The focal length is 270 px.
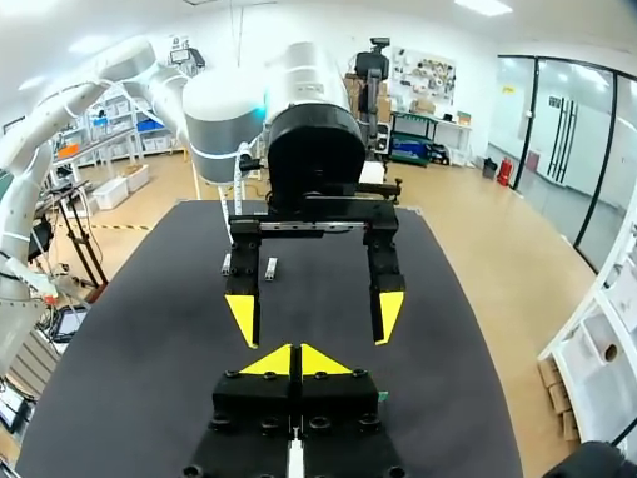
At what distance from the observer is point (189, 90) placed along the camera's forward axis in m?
0.258

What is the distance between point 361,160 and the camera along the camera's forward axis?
0.174m

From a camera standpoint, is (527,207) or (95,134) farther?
(527,207)

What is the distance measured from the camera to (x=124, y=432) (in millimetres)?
186

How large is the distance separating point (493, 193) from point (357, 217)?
12.252 ft

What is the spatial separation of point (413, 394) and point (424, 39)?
15.155 ft

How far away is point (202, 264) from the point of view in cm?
46.5

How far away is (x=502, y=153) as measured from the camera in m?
3.666

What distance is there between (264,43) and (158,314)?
4.076m

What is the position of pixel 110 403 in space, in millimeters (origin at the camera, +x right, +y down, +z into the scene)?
(-269, 213, 212)

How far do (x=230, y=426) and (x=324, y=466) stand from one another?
0.033m

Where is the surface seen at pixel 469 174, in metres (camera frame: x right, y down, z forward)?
(2.371, -1.028, 3.572)

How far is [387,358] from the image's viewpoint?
1.057ft

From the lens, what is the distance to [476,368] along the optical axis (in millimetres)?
297

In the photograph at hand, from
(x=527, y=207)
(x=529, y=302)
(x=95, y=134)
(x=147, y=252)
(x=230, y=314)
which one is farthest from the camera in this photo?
(x=527, y=207)

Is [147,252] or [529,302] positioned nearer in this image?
[147,252]

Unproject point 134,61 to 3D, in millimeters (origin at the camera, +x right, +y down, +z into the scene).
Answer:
(-382, -387, 363)

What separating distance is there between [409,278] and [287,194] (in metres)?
0.339

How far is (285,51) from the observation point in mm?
287

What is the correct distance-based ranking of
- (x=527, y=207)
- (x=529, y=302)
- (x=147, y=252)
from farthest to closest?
(x=527, y=207)
(x=529, y=302)
(x=147, y=252)

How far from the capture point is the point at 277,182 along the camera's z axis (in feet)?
0.621

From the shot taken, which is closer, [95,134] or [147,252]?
[147,252]
